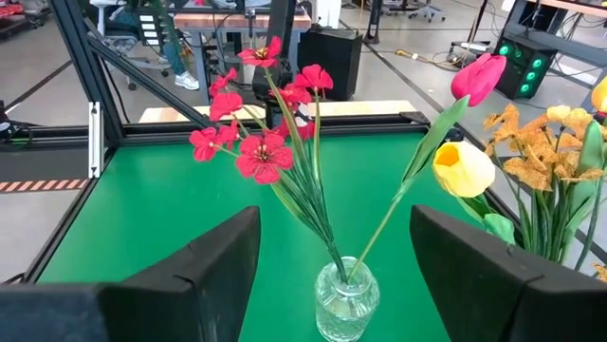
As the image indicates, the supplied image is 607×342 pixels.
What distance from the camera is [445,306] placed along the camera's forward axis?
8.5cm

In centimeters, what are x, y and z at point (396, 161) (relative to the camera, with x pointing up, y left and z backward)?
(1.8, -21.1, -68.9)

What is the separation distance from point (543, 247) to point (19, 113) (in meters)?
3.348

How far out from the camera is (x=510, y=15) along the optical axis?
3289 mm

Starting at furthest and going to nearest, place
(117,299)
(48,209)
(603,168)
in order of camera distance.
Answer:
(48,209) → (603,168) → (117,299)

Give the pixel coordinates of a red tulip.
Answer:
(477, 76)

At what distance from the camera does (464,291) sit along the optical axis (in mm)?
76

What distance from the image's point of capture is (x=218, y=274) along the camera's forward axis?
0.223 ft

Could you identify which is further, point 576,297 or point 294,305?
point 294,305

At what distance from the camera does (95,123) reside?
2.029 feet

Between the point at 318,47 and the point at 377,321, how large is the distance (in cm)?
266.2

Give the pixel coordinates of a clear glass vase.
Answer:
(346, 295)

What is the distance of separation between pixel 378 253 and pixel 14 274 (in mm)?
538

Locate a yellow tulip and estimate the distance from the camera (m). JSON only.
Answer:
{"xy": [463, 169], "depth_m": 0.188}

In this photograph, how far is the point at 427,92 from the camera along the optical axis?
3176mm

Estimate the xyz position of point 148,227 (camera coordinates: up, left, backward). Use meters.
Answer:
(-0.098, 0.258, -0.513)

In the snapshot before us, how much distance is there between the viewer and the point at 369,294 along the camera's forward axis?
0.333 m

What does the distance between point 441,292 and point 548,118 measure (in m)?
0.274

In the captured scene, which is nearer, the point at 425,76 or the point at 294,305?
the point at 294,305

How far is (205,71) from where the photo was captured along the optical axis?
1.932 m
